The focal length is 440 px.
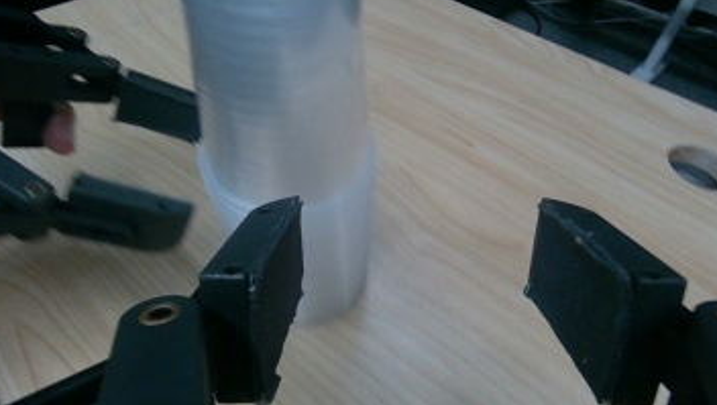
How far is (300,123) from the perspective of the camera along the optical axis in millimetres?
144

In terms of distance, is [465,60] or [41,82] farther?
[465,60]

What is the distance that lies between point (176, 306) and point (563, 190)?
0.293 m

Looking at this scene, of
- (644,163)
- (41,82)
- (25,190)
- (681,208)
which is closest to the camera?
(25,190)

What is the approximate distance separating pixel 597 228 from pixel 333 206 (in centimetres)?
10.3

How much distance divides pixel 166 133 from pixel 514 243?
0.208m

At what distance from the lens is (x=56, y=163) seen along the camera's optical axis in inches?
11.93

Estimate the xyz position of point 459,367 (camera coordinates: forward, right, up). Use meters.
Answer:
(0.220, 0.051, -0.083)

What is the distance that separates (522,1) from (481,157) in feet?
5.746

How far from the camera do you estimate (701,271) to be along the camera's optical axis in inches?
10.35

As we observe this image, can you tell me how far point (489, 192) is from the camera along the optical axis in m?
0.301

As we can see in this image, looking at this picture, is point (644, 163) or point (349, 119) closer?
point (349, 119)

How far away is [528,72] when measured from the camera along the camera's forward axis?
1.315ft

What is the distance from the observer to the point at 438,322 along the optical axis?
236 mm

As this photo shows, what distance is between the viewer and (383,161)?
317 millimetres

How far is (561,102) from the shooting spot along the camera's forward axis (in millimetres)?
373

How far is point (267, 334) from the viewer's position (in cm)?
7.6

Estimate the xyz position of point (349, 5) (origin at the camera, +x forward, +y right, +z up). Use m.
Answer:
(0.132, -0.003, 0.058)

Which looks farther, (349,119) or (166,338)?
(349,119)

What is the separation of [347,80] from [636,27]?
203.0 cm

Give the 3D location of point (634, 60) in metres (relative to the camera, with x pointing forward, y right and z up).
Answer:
(1.571, 1.002, 0.518)

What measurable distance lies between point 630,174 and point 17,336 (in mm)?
393

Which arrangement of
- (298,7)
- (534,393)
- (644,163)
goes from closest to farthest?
1. (298,7)
2. (534,393)
3. (644,163)
